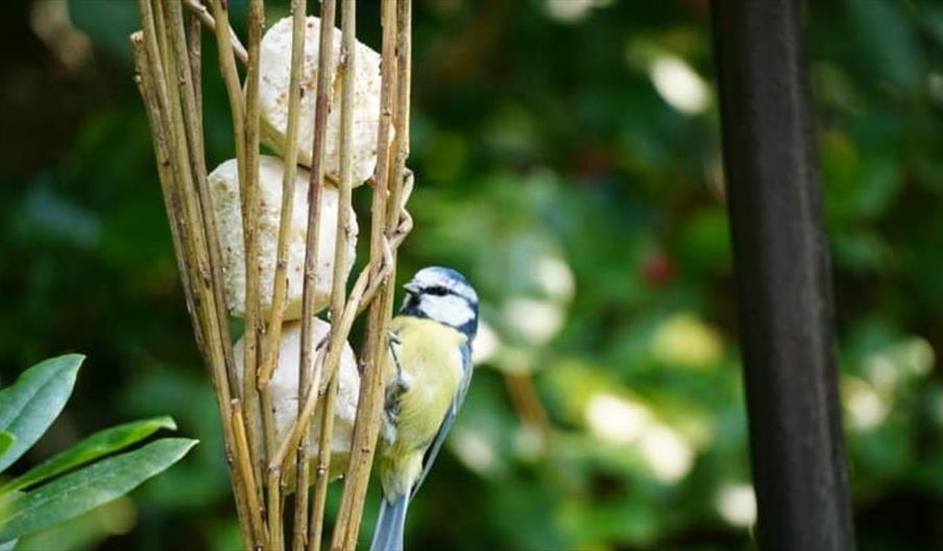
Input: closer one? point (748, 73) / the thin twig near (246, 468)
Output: The thin twig near (246, 468)
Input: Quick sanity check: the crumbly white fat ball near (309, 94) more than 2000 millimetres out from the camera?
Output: No
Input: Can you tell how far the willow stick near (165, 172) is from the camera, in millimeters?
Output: About 829 millimetres
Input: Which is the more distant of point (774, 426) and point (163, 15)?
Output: Point (774, 426)
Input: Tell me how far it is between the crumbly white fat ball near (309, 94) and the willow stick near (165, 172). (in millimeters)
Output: About 57 millimetres
